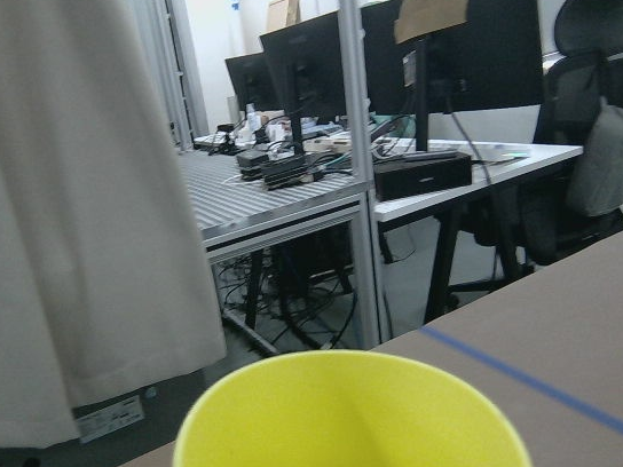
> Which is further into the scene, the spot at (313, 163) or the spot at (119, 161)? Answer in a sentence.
Looking at the spot at (313, 163) and the spot at (119, 161), the one further back is the spot at (313, 163).
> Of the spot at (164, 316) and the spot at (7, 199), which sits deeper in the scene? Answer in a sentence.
Checking the spot at (164, 316) against the spot at (7, 199), the farther from the camera turns out to be the spot at (164, 316).
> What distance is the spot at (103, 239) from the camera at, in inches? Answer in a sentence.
Relative to the camera, the spot at (103, 239) sits at a depth of 33.1 inches.
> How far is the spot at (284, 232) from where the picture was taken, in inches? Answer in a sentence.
The spot at (284, 232) lies at roughly 39.8 inches from the camera.
